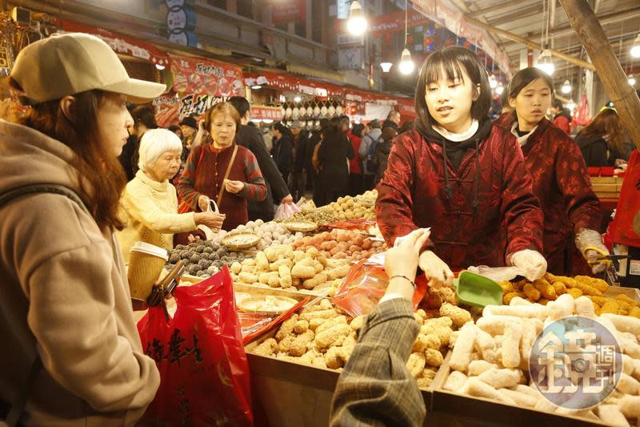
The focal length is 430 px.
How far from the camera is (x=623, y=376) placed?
144 centimetres

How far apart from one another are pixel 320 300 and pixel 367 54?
3290 cm

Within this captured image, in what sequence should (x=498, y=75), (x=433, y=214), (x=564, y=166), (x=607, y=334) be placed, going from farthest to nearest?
(x=498, y=75)
(x=564, y=166)
(x=433, y=214)
(x=607, y=334)

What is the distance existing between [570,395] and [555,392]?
5 centimetres

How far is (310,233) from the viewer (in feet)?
14.0

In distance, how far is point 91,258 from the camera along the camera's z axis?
1073 millimetres

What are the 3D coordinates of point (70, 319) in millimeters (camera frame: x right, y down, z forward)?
(-598, 253, 1036)

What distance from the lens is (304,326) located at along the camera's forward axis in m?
2.04

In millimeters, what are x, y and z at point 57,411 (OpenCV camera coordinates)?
(-711, 534, 1168)

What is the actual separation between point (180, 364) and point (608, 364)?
5.06ft

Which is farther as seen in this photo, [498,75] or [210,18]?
[498,75]

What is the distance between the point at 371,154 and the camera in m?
11.0

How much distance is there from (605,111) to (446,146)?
4.95 metres

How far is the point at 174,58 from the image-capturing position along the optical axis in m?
8.62

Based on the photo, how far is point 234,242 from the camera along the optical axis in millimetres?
3547

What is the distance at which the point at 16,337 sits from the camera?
1.12m

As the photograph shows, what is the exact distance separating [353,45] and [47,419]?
30.0 m

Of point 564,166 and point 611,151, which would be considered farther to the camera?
point 611,151

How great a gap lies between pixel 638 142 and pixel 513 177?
0.63 metres

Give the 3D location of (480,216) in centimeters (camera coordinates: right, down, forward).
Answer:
(86, 2, 231)

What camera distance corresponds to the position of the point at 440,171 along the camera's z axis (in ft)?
7.54

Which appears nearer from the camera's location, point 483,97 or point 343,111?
point 483,97

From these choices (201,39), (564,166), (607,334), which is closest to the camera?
(607,334)
